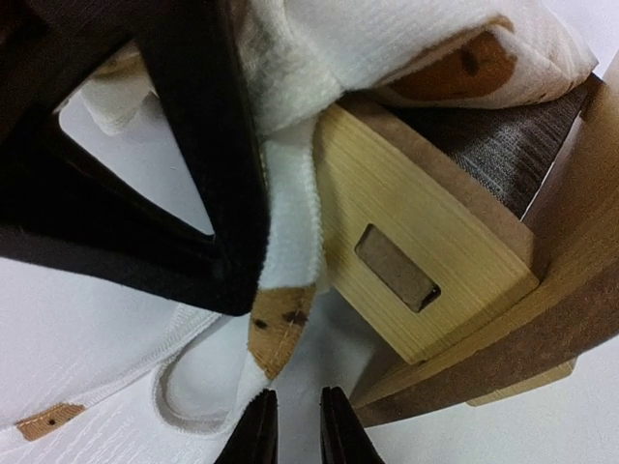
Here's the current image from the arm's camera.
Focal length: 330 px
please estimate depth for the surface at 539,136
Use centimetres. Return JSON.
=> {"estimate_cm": 12}
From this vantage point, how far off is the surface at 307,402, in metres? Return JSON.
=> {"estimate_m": 0.12}
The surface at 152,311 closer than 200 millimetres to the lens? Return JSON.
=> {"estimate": true}
